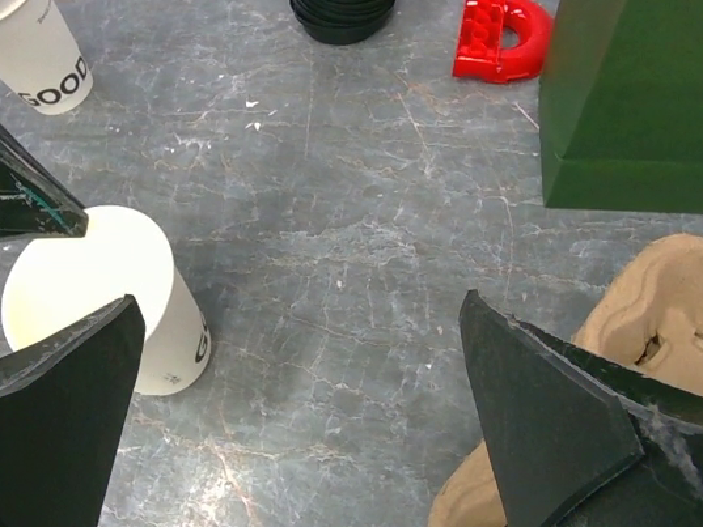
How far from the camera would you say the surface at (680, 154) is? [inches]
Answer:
13.0 in.
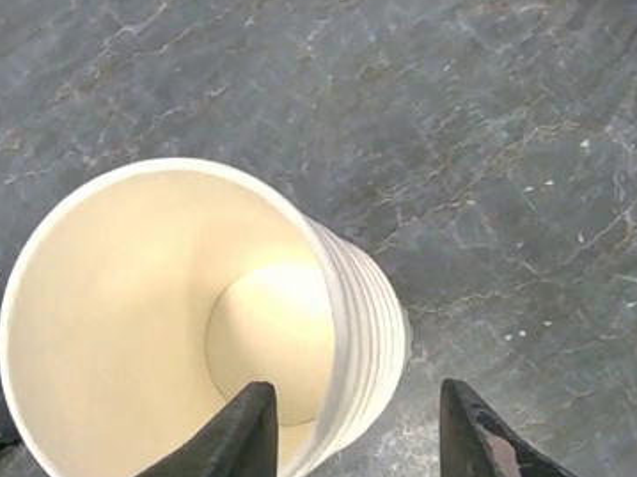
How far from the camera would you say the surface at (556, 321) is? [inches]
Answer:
14.9 in.
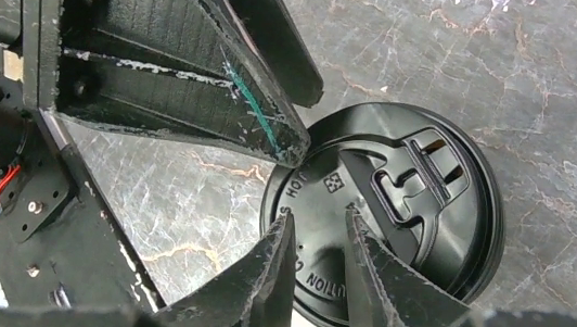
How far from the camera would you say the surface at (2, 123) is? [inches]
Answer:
16.6 in.
